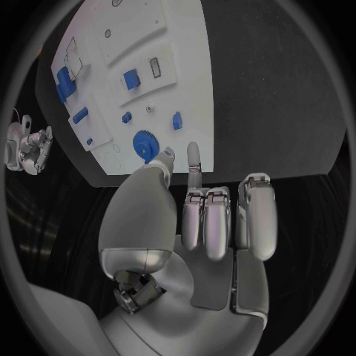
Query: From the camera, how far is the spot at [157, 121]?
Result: roughly 170 mm
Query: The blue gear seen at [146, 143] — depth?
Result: roughly 185 mm
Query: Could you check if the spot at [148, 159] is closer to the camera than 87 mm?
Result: no
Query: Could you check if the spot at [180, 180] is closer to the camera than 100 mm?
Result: no
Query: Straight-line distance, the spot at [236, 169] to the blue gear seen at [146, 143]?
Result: roughly 202 mm
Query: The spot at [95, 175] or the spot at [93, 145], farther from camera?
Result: the spot at [95, 175]
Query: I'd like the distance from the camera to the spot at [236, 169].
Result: roughly 210 mm
